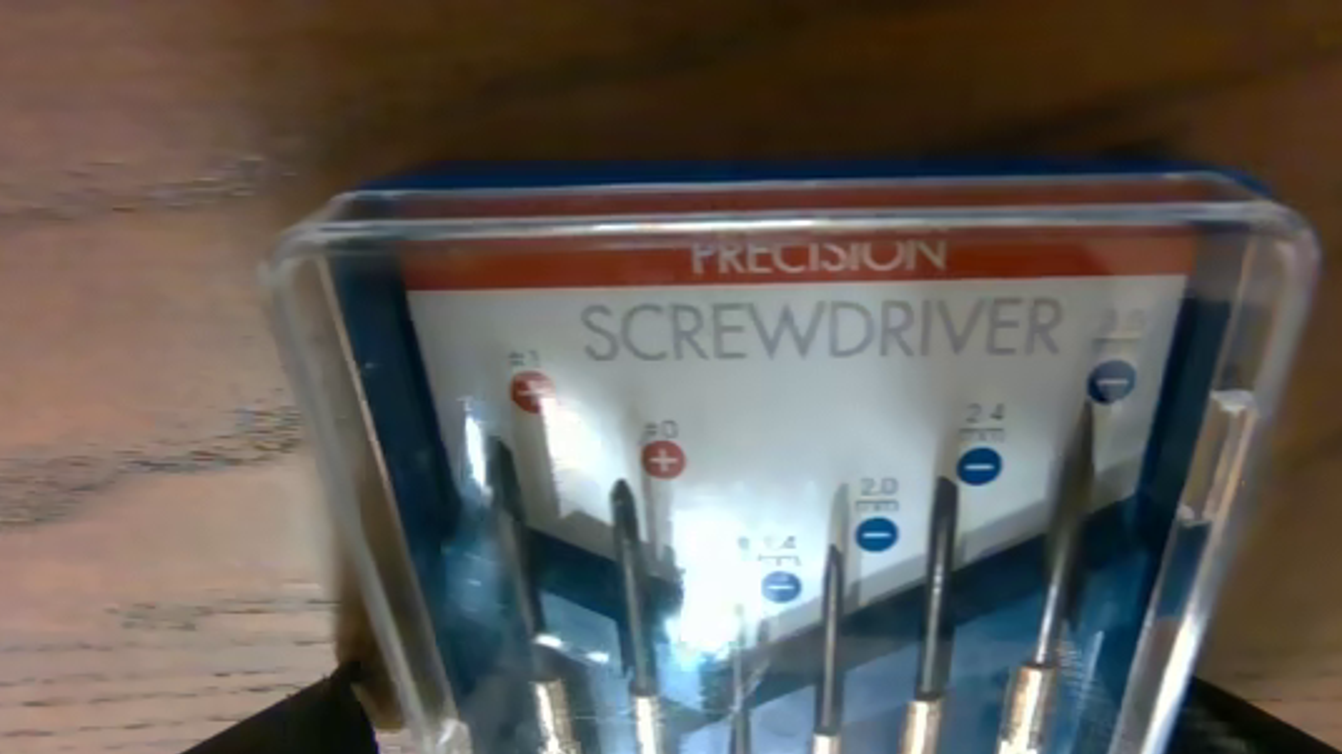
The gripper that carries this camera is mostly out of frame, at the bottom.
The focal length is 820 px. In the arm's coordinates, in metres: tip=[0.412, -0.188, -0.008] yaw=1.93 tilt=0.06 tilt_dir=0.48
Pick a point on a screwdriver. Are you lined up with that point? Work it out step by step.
Screwdriver: at (1030, 687)
Where the gripper would land: (752, 745)
Offset right in the image ≈ 0.029 m
Offset up in the image ≈ 0.014 m
Image right, in the arm's axes = (cos(yaw), sin(yaw)) = (cos(1.93), sin(1.93)) = (-0.352, 0.936)
Image up, in the arm's axes = (-sin(yaw), cos(yaw)) = (-0.936, -0.352)
Move = offset right × image right + offset up × image up = 0.029 × (-0.352, 0.936) + 0.014 × (-0.936, -0.352) = (-0.023, 0.022) m
Goal = tip + move = (0.412, -0.188) + (-0.023, 0.022) = (0.389, -0.166) m
Distance to move = √((-0.023)² + 0.022²) = 0.032 m
Lined up (within 0.02 m)? 0.032 ≥ 0.02, so no
